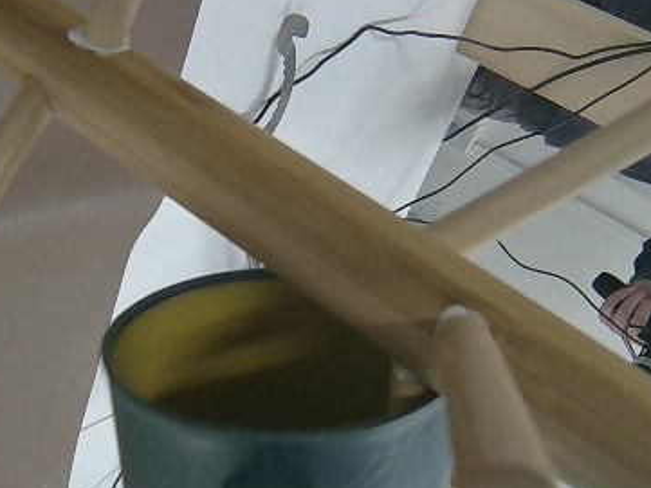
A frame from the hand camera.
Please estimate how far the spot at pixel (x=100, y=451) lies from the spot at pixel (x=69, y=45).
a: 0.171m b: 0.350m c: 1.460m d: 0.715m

d

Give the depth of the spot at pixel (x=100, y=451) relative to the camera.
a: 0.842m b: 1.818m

a

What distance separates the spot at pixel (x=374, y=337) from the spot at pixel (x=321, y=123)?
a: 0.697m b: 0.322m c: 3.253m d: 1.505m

a

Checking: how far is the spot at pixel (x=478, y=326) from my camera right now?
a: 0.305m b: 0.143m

b

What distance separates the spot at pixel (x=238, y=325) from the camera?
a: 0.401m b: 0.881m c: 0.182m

c

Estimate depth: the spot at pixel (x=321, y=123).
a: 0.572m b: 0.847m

b

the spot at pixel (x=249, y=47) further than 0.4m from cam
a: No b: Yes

b

